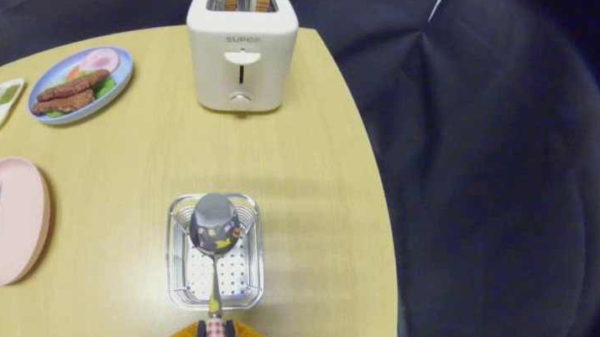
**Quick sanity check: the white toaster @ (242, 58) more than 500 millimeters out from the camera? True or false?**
False.

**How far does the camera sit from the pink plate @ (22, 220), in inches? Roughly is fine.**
About 8 inches.

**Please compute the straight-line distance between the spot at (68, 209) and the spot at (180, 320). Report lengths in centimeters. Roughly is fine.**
About 22 centimeters.

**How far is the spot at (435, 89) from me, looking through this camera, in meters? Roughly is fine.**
About 0.66 meters.

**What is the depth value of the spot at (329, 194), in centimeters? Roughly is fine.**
About 35 centimeters.

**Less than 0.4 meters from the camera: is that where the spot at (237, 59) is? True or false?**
True.

